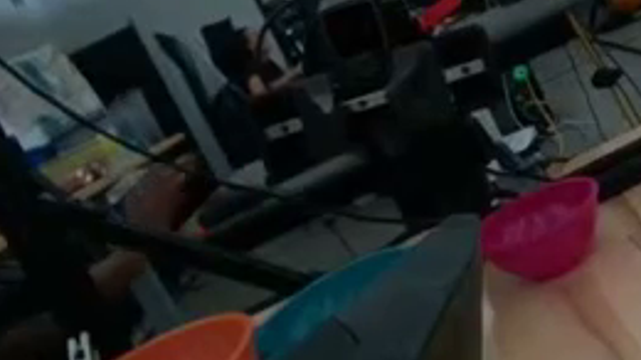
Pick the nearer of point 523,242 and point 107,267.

point 523,242

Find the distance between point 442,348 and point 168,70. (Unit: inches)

about 191.4 in

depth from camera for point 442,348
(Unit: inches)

about 3.0 in

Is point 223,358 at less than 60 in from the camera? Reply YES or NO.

YES

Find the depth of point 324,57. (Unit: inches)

about 25.2 in

